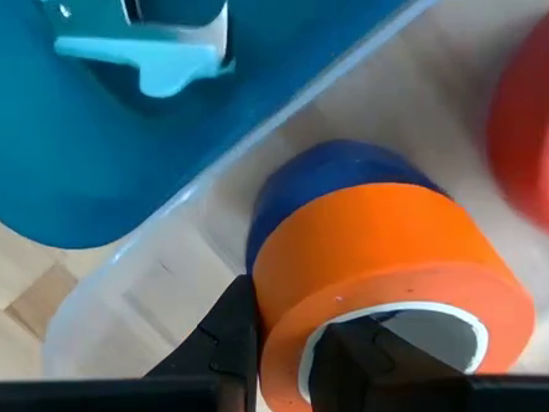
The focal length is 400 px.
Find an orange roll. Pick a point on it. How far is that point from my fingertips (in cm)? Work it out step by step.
Where the fingertips would meet: pixel (283, 289), depth ≈ 10.9 cm
Orange roll: pixel (381, 247), depth ≈ 7.5 cm
Ahead = object depth - fingertip depth = 7.5 - 10.9 = -3.4 cm
Right of the fingertips ≈ 1.5 cm
Down from the fingertips ≈ -1.4 cm
Straight-line distance = √(ahead² + right² + down²) = √((-3.4)² + 1.5² + (-1.4)²) = 4.0 cm
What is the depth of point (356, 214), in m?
0.082
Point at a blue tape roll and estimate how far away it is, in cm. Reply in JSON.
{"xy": [345, 164], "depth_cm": 11.5}
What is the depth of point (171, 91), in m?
0.099
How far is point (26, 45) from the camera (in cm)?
10.9
